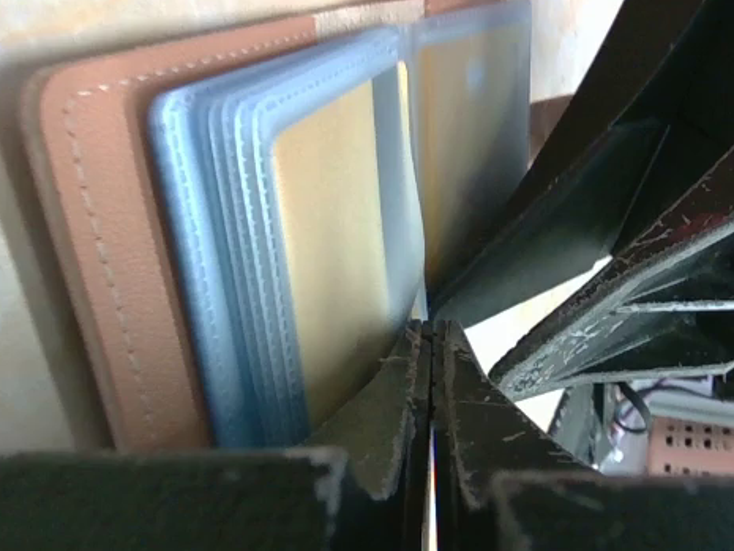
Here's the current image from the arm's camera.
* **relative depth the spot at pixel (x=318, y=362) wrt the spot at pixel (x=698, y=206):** -0.025 m
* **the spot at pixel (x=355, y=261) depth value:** 0.128 m
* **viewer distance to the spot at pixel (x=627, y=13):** 0.166 m
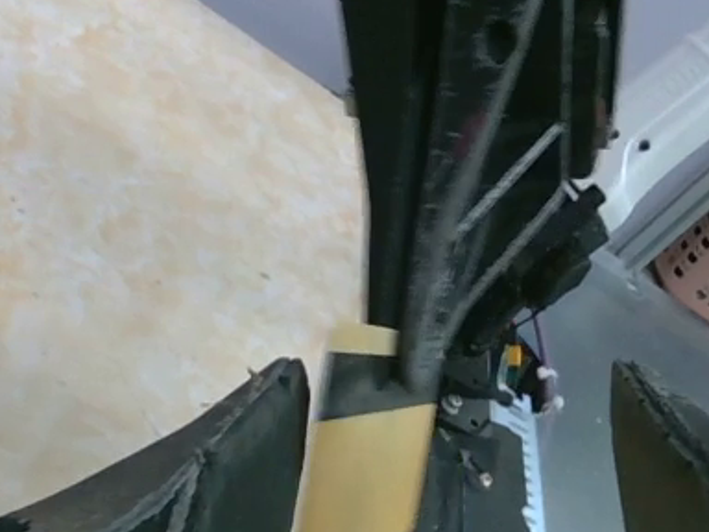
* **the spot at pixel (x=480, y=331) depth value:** 0.537 m
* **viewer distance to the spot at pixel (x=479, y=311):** 0.530 m
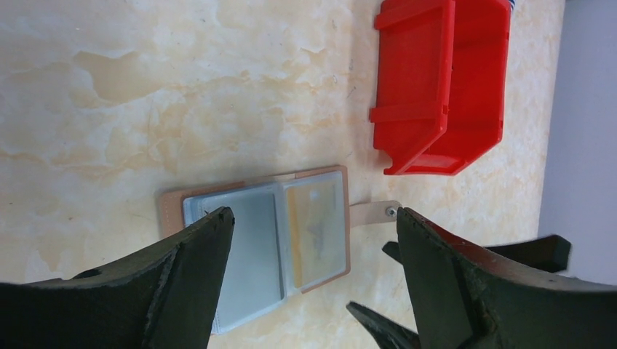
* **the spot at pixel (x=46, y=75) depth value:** 0.157 m
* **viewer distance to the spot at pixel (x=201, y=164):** 0.210 m
